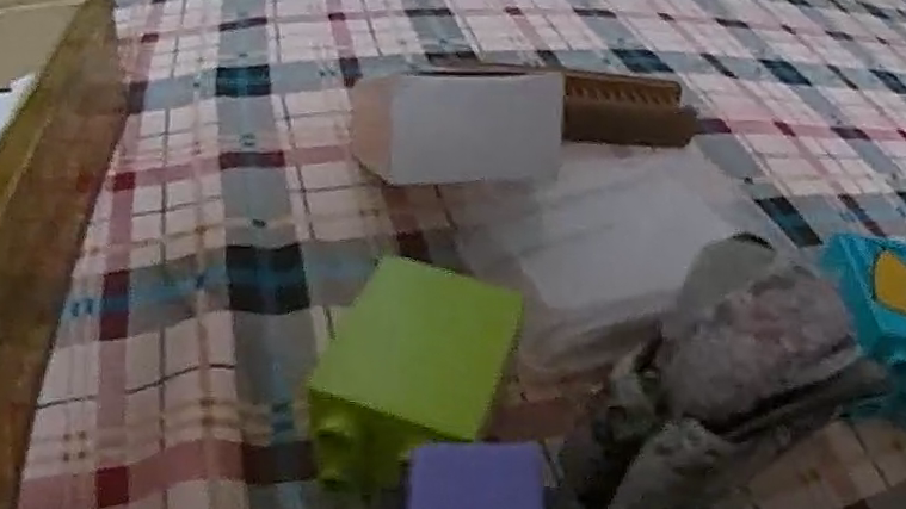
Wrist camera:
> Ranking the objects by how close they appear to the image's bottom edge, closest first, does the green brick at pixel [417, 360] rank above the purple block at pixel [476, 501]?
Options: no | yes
no
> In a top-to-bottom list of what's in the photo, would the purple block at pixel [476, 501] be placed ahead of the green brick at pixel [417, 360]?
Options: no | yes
no
